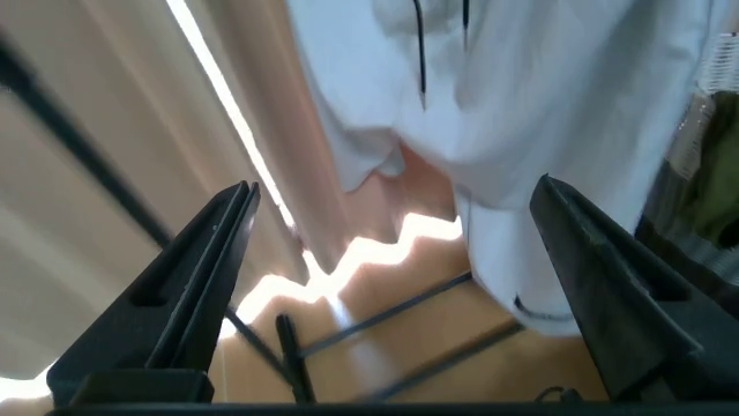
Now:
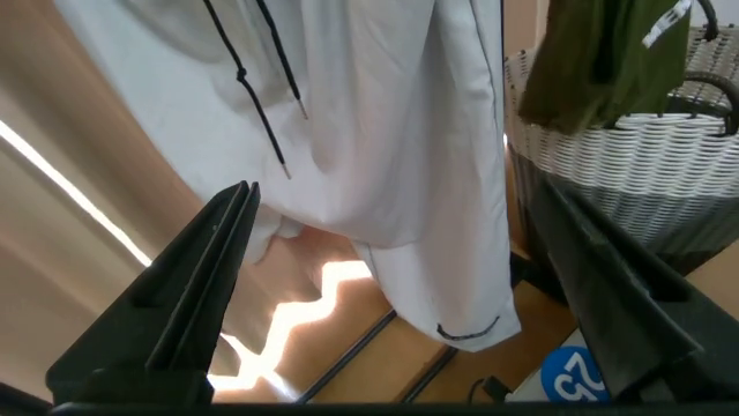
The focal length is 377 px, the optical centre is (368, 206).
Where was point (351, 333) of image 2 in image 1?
[417, 283]
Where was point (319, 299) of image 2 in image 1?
[394, 244]
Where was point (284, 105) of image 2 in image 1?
[439, 35]
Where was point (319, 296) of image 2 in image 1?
[395, 241]
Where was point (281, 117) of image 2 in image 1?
[434, 46]
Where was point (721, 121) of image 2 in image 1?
out of view
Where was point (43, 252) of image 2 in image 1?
[186, 131]
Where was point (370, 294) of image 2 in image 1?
[444, 253]
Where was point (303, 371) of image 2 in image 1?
[363, 302]
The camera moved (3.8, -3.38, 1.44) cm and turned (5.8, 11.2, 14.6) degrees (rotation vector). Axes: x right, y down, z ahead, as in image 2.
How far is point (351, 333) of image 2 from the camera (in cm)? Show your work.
In image 1: (417, 283)
Lens distortion: small
Corrected for the turn = (417, 283) rotated by (-5.8, -11.2, -14.6) degrees = (367, 317)
Shift in x = 367 − 351 = 16 px
Pixels from centre = 367 − 368 = -1 px
Depth = (focal length × move right − pixels from centre × move ahead) ÷ shift = (377 × 3.8 − (-1) × 1.44) ÷ 16 = (1432.6 − (-1.44)) ÷ 16 = 1434.04 ÷ 16 = 89.6 cm
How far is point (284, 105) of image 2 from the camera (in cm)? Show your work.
In image 1: (439, 35)
Lens distortion: small
Corrected for the turn = (439, 35) rotated by (-5.8, -11.2, -14.6) degrees = (326, 77)
Shift in x = 326 − 284 = 42 px
Pixels from centre = 326 − 368 = -42 px
Depth = (focal length × move right − pixels from centre × move ahead) ÷ shift = (377 × 3.8 − (-42) × 1.44) ÷ 42 = (1432.6 − (-60.48)) ÷ 42 = 1493.08 ÷ 42 = 35.5 cm
